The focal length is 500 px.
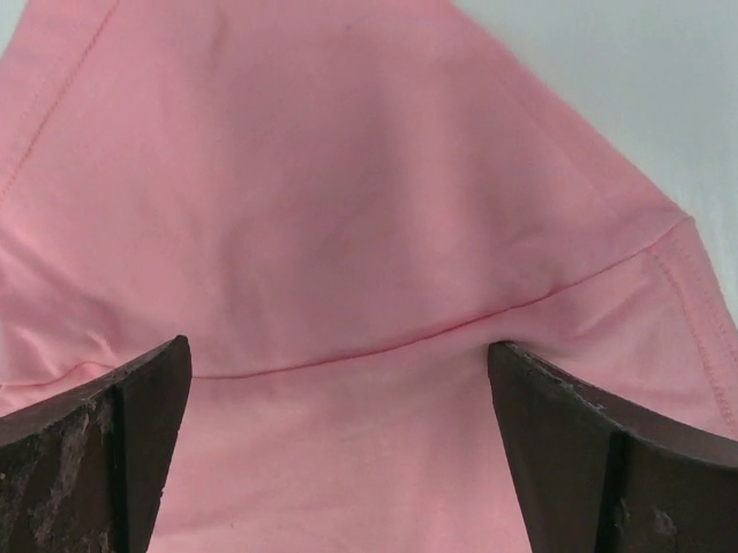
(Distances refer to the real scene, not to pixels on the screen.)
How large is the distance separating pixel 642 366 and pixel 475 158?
7.6cm

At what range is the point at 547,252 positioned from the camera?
141mm

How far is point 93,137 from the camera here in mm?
159

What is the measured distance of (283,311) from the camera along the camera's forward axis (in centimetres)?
15.7

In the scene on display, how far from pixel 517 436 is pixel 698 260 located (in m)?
0.07

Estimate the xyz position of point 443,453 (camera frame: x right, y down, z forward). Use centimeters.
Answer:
(2.4, 5.7, 16.0)

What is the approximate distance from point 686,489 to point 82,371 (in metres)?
0.18

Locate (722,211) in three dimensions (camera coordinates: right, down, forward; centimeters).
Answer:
(9.5, -1.8, 13.7)

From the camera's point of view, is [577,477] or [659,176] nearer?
[577,477]

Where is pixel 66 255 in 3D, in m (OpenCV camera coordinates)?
(-0.104, -0.007, 0.166)

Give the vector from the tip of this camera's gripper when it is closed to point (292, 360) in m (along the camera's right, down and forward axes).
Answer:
(-0.016, 0.005, 0.011)

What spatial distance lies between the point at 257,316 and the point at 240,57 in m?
0.08

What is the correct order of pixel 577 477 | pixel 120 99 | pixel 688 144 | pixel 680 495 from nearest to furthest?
pixel 680 495
pixel 577 477
pixel 688 144
pixel 120 99

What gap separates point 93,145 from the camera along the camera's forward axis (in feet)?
0.52

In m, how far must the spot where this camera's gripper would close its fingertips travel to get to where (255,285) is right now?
0.03

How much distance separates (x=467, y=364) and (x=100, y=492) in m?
0.10

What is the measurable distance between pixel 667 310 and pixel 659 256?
0.051 feet

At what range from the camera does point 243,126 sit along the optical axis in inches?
5.90

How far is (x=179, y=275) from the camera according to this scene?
0.525ft

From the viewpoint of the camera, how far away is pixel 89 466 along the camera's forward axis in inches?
3.43

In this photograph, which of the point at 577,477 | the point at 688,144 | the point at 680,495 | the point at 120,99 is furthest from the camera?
the point at 120,99

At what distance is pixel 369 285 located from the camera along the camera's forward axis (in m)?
0.15

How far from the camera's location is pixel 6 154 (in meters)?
0.16

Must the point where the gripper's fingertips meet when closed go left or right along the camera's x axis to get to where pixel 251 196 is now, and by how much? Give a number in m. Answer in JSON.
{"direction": "left", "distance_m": 0.027}

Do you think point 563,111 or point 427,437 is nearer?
point 563,111

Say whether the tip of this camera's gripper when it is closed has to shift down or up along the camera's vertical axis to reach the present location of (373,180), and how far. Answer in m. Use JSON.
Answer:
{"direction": "up", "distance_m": 0.050}
